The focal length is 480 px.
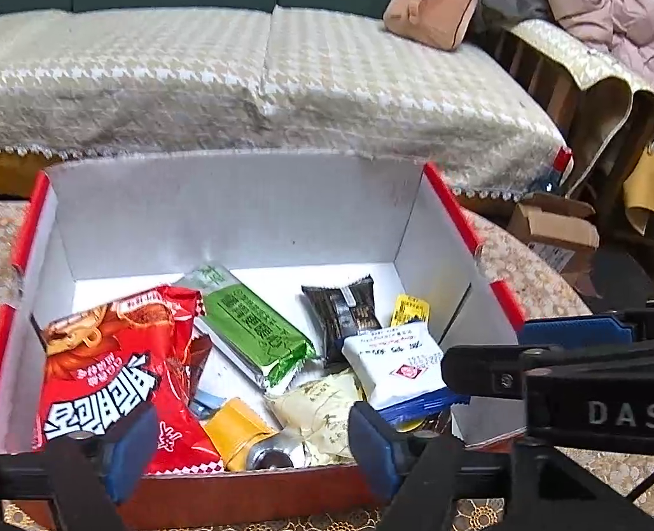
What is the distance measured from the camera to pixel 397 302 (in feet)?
1.147

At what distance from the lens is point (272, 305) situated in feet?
1.173

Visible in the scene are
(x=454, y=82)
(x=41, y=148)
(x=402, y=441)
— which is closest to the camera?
(x=402, y=441)

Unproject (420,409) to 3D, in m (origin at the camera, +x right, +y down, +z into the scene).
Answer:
(0.054, 0.080, 0.257)

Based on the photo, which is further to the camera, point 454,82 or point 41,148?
point 454,82

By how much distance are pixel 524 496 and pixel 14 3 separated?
1.674 m

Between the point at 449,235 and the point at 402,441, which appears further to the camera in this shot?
the point at 449,235

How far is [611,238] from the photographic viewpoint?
3.798 feet

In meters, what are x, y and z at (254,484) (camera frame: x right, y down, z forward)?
(-0.027, 0.085, 0.170)

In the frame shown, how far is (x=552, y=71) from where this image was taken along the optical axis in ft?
3.123

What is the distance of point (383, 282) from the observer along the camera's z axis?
0.397 meters

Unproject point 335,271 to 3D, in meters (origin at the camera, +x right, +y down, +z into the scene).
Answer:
(0.007, 0.005, 0.395)

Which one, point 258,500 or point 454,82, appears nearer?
point 258,500

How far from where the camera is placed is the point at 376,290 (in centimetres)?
39.0

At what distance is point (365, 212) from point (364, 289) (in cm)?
6.0

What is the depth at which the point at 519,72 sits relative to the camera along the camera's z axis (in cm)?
111.8

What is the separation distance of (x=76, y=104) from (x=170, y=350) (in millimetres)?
808

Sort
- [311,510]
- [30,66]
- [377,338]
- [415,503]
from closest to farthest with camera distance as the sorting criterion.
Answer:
[415,503], [311,510], [377,338], [30,66]

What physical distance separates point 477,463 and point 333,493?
5.48 inches

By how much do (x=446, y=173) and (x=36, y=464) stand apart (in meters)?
0.985

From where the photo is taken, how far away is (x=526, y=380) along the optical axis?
0.116 metres

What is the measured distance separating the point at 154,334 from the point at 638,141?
1.205 meters

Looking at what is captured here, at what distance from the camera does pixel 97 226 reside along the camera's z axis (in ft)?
1.021
